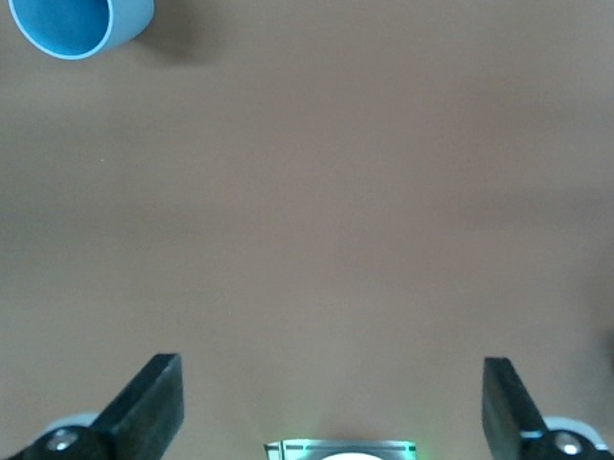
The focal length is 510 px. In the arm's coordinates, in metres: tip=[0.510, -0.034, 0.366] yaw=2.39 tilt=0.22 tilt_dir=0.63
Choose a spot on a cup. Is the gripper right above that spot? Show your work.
Cup: pixel (78, 5)
Where the gripper would land: (370, 123)
Gap right in the picture: about -0.256 m
Gap up in the picture: about 0.117 m
Picture right, in the arm's axes = (cos(yaw), sin(yaw)) = (cos(2.39), sin(2.39)) = (-0.731, 0.683)
Picture up, in the arm's axes = (-sin(yaw), cos(yaw)) = (-0.683, -0.731)
Move = gap right * picture right + gap up * picture up = -0.256 * (-0.731, 0.683) + 0.117 * (-0.683, -0.731) = (0.107, -0.260) m
Target = tip + move = (0.510, -0.034) + (0.107, -0.260) = (0.617, -0.294) m
Length of the move = sqrt(0.107^2 + (-0.260)^2) = 0.281 m
Lined up (within 0.02 m)? 0.281 >= 0.02, so no
